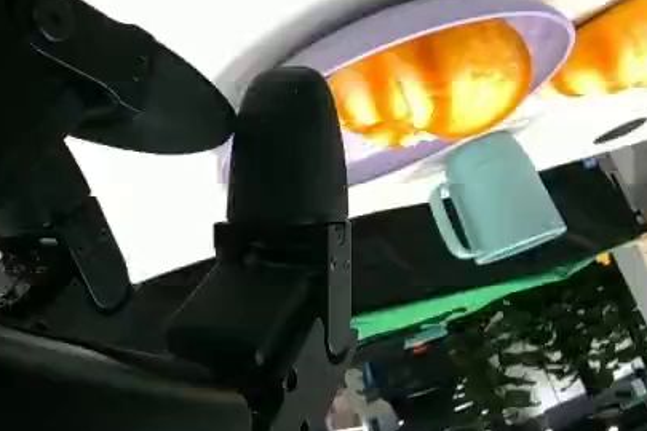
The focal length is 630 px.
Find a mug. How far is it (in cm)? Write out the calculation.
Pixel: (500, 195)
Edges: (438, 226), (538, 176)
Size in pixels = sqrt((538 - 438)**2 + (226 - 176)**2) = 112 px
Actual size ~ 9.1 cm
Distance = focal length * actual size / size in pixels = 630 * 9.1 / 112 = 51.2 cm
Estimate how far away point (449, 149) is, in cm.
53.5
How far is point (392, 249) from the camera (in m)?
0.975
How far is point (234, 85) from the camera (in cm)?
29.2
